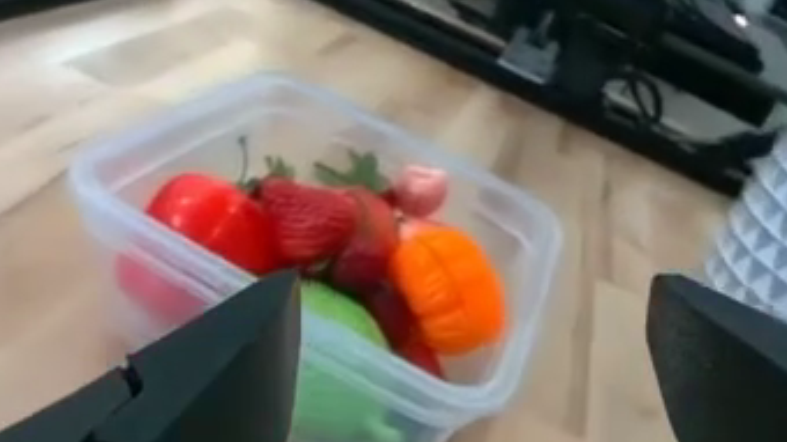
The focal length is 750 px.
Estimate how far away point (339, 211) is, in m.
0.293
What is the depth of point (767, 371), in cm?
7.7
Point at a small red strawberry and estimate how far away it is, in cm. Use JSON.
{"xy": [313, 211], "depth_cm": 29.0}
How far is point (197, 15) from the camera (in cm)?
50.5
